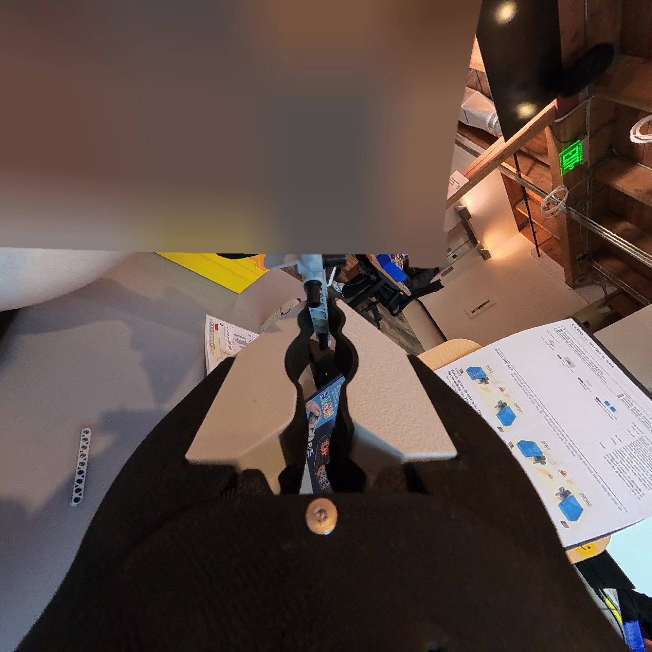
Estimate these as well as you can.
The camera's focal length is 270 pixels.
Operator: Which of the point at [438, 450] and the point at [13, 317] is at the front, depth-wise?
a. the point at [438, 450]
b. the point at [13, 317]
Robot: a
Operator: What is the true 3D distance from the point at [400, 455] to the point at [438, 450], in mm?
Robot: 9 mm
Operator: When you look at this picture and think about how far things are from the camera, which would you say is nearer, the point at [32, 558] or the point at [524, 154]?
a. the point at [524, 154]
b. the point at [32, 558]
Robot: b
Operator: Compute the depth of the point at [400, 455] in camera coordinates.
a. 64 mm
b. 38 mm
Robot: a
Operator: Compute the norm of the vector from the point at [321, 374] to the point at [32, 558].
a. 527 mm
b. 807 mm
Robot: a
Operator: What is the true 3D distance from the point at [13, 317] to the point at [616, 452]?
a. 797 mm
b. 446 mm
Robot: a
